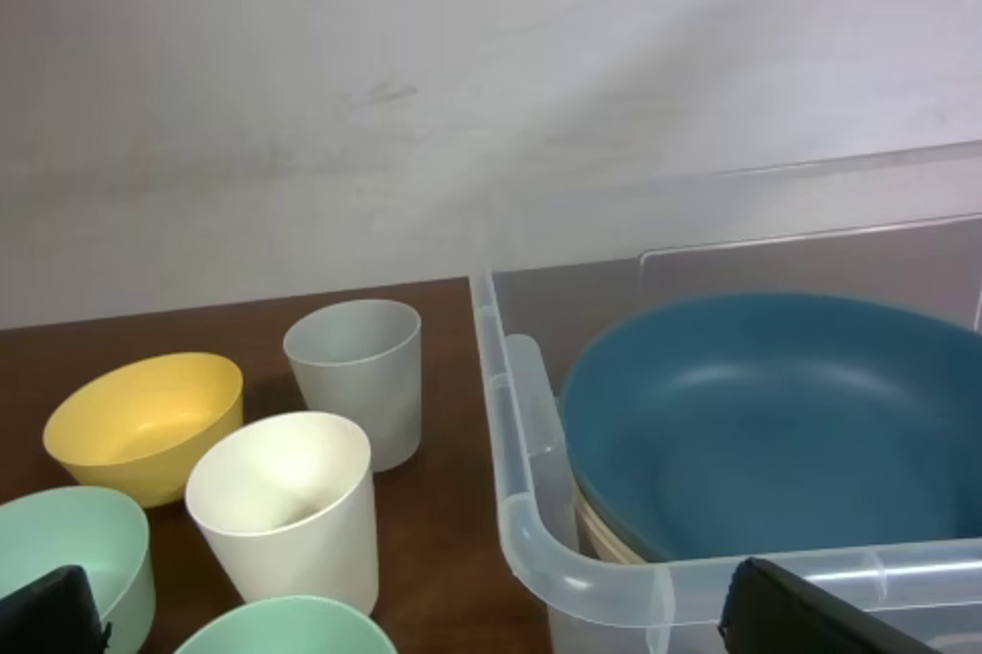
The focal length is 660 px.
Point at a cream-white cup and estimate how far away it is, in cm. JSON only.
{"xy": [280, 484], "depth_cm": 31.1}
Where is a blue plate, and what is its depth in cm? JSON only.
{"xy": [792, 422], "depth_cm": 32.8}
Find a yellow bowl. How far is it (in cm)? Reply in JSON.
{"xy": [130, 432], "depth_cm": 44.6}
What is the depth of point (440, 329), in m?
0.535
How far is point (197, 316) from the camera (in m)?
0.619
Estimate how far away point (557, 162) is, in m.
0.573
